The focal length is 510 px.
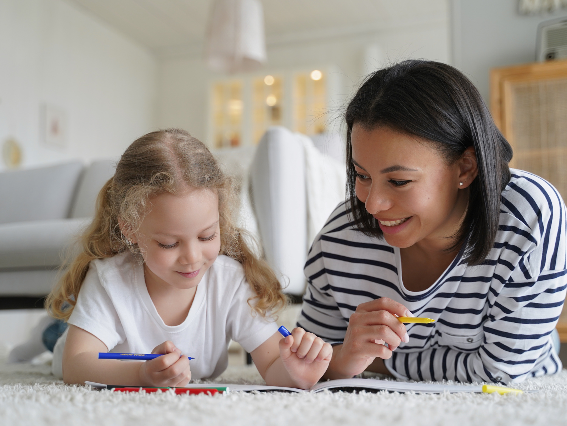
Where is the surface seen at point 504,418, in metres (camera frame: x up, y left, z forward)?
(-0.22, -0.24, 0.56)

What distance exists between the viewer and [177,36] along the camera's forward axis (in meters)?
5.30

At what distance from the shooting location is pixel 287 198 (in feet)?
5.43

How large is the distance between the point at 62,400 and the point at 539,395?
66 centimetres

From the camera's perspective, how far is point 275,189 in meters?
1.63

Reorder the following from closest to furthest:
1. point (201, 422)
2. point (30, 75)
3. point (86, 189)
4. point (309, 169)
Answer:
point (201, 422) → point (309, 169) → point (86, 189) → point (30, 75)

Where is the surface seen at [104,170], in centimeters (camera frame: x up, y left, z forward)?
(21, 86, 246)

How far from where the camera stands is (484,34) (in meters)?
2.24

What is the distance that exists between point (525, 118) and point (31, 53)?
365 centimetres

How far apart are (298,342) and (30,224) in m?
1.34

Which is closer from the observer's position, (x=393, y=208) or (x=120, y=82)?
(x=393, y=208)

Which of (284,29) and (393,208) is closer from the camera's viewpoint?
(393,208)

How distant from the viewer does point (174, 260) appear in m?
0.94

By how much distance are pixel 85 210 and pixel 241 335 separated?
5.03 ft

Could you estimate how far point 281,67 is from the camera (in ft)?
17.3

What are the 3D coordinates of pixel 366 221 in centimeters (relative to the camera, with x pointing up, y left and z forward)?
(-2, -17, 106)

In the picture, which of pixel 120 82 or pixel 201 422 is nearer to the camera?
pixel 201 422

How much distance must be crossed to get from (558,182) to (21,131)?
145 inches

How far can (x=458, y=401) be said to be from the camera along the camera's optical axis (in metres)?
0.69

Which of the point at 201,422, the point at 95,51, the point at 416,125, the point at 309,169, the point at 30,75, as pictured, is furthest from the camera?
the point at 95,51

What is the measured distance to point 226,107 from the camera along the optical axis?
518 centimetres

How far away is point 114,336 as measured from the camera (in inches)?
39.4

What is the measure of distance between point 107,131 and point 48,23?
42.9 inches
